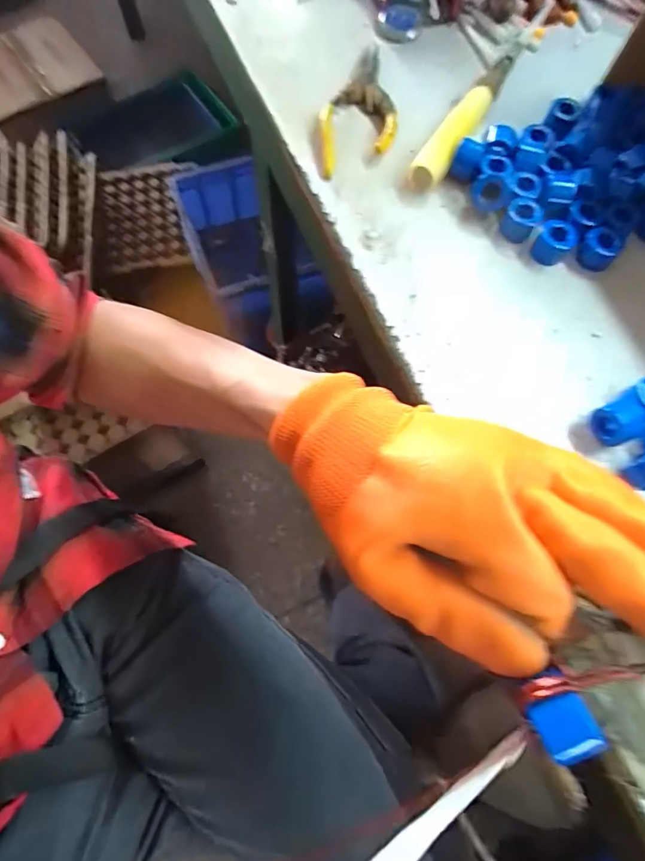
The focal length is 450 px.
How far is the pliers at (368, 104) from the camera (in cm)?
37.6
